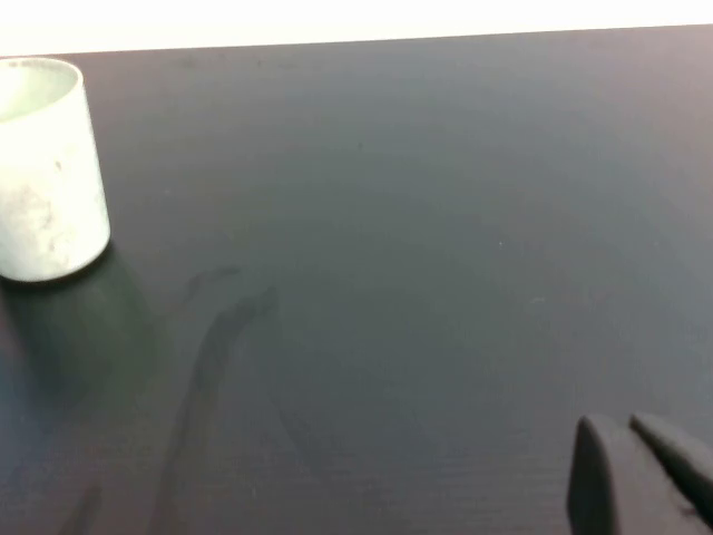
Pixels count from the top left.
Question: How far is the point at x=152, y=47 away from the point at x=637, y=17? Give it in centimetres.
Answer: Estimated: 35.4 centimeters.

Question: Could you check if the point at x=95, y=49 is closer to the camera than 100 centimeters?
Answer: yes

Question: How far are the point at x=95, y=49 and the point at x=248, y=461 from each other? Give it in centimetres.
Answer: They're about 40.7 centimeters apart.

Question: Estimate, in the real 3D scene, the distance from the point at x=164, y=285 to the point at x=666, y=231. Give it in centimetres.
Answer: It comes to 22.3 centimeters.

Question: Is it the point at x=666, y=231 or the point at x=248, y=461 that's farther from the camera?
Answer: The point at x=666, y=231 sits farther back.

